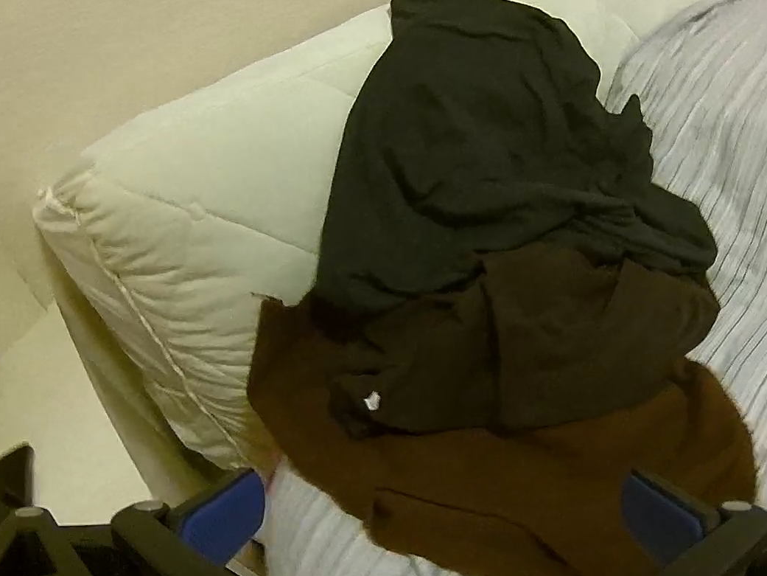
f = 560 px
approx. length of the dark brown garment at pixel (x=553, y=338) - 33 cm.
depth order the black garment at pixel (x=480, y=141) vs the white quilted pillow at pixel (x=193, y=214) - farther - The black garment.
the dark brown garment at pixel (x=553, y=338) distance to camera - 45 cm.
